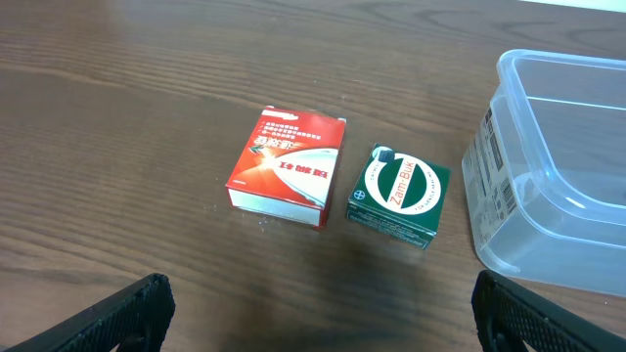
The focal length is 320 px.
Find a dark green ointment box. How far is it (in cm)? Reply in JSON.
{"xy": [398, 192], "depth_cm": 22.7}
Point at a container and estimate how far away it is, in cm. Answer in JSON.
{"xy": [544, 159], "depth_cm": 15.3}
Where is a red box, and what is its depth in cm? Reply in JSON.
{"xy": [279, 184], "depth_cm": 22.3}
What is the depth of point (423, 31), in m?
0.42
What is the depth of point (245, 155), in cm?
23.7
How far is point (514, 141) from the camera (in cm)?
18.1
